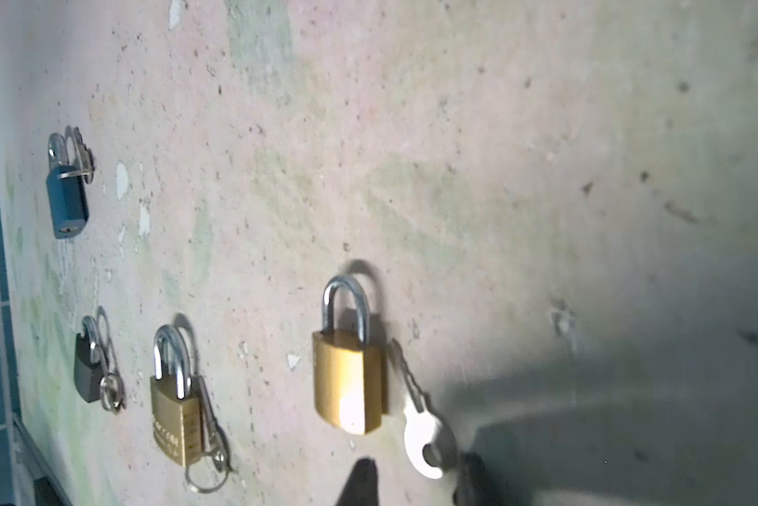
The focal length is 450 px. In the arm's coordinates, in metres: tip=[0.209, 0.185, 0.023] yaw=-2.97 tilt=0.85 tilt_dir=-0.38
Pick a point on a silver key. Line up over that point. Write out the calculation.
Silver key: at (422, 428)
Where the gripper would land: (434, 461)
Offset right in the image ≈ -0.004 m
Offset up in the image ≈ 0.006 m
Image right, in the arm's axes = (cos(yaw), sin(yaw)) = (cos(-2.97), sin(-2.97)) = (-0.985, -0.171)
Image up, in the arm's axes = (-sin(yaw), cos(yaw)) = (0.171, -0.985)
Move = offset right · image right + offset up · image up = -0.004 · (-0.985, -0.171) + 0.006 · (0.171, -0.985) = (0.005, -0.005) m
New position = tip + move = (0.209, 0.185) + (0.005, -0.005) = (0.214, 0.180) m
Distance to move = √(0.005² + (-0.005)²) = 0.007 m
Lined up to begin with (within 0.02 m)? 0.007 < 0.02, so yes
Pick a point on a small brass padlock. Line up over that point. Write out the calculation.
Small brass padlock: at (348, 383)
Where the gripper would land: (434, 461)
Offset right in the image ≈ -0.020 m
Offset up in the image ≈ 0.014 m
Image right, in the arm's axes = (cos(yaw), sin(yaw)) = (cos(-2.97), sin(-2.97)) = (-0.985, -0.171)
Image up, in the arm's axes = (-sin(yaw), cos(yaw)) = (0.171, -0.985)
Move = offset right · image right + offset up · image up = -0.020 · (-0.985, -0.171) + 0.014 · (0.171, -0.985) = (0.022, -0.010) m
New position = tip + move = (0.209, 0.185) + (0.022, -0.010) = (0.231, 0.175) m
Distance to move = √(0.022² + (-0.010)²) = 0.024 m
Lined up to begin with (within 0.02 m)? 0.024 ≥ 0.02, so no
